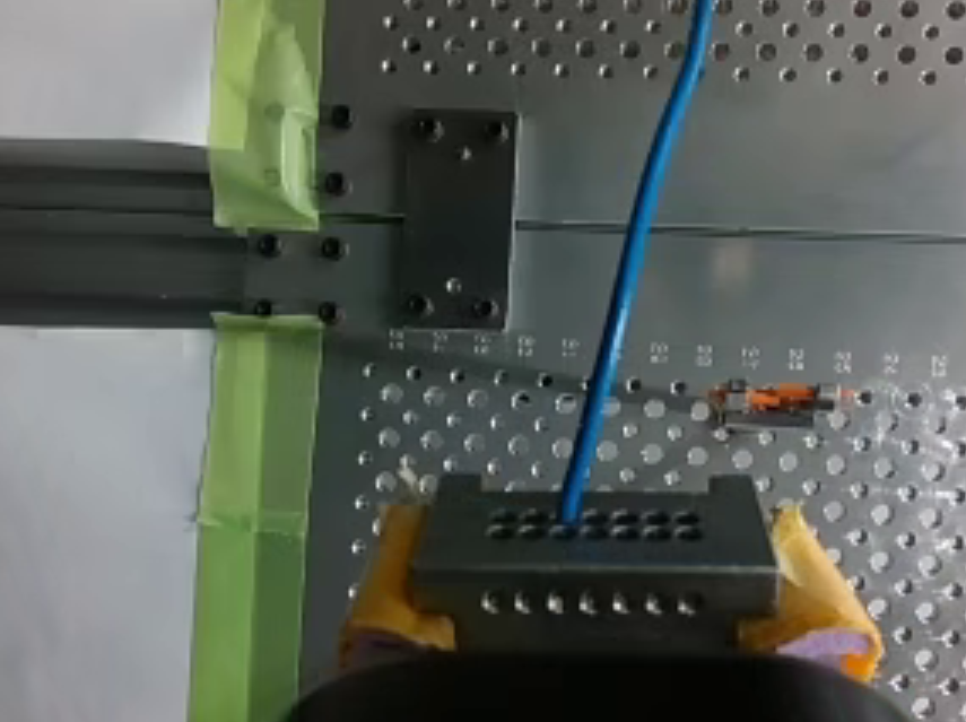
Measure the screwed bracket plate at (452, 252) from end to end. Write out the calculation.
Physical span ≈ 9.6 cm
Opposite edges: (450, 326), (463, 112)
Apparent span = sqrt((463 - 450)^2 + (326 - 112)^2) = 214 px
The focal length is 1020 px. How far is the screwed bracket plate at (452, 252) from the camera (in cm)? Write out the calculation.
Distance = focal length * physical span / apparent span = 1020 * 9.6 / 214 = 45.8 cm
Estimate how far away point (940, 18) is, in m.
0.446
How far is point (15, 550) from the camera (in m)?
0.480
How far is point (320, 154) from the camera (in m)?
0.470
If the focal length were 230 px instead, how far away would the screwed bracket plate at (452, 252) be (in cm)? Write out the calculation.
Distance = focal length * physical span / apparent span = 230 * 9.6 / 214 = 10.3 cm
